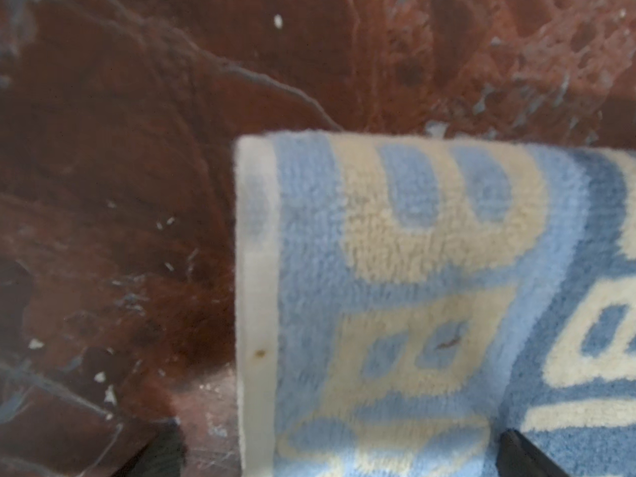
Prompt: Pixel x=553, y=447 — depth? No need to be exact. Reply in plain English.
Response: Its depth is about 94 millimetres.

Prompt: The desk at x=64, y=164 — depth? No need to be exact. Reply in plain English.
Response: Its depth is about 74 millimetres.

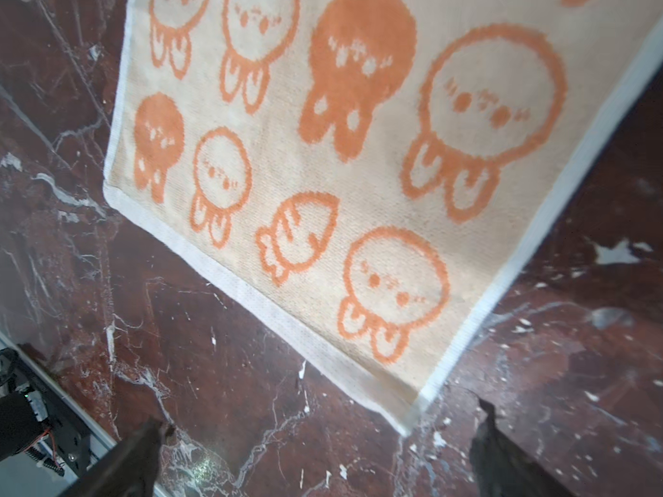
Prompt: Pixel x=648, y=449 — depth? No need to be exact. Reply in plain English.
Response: Its depth is about 133 millimetres.

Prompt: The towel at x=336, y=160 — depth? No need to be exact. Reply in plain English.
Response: Its depth is about 163 millimetres.

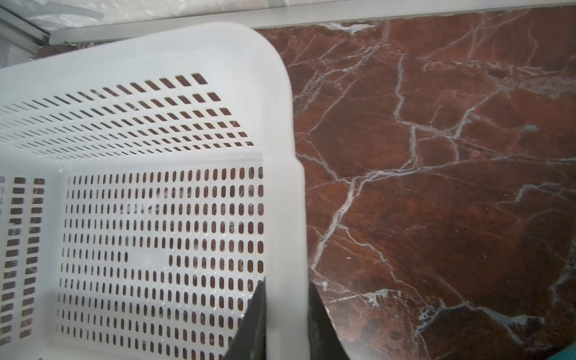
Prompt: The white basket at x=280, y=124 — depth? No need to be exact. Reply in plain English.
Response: Its depth is about 85 millimetres.

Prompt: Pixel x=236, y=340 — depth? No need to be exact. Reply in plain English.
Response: Its depth is about 62 millimetres.

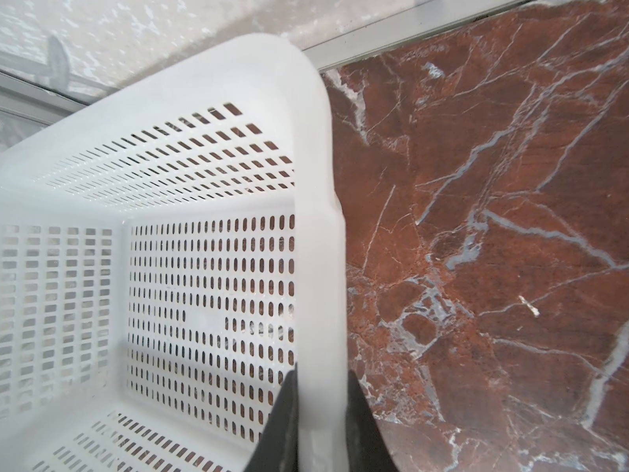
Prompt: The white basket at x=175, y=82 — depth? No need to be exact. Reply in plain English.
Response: Its depth is about 115 millimetres.

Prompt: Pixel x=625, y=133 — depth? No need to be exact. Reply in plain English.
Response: Its depth is about 124 millimetres.

